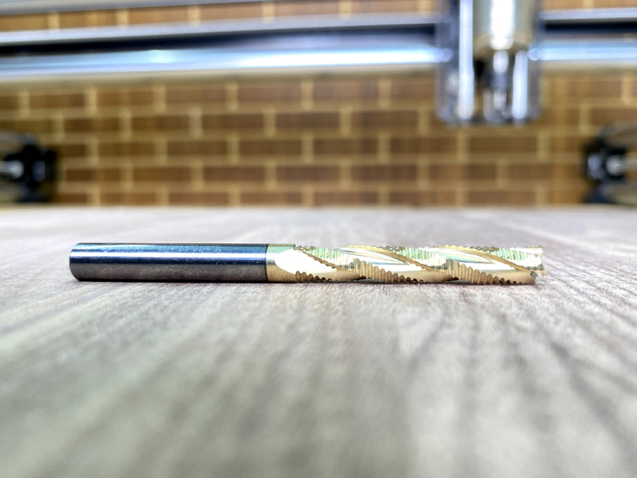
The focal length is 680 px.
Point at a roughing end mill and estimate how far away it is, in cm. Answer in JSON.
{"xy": [304, 263], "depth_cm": 10.8}
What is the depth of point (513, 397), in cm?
6.8
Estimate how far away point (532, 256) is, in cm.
10.7
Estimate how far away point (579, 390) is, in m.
0.07
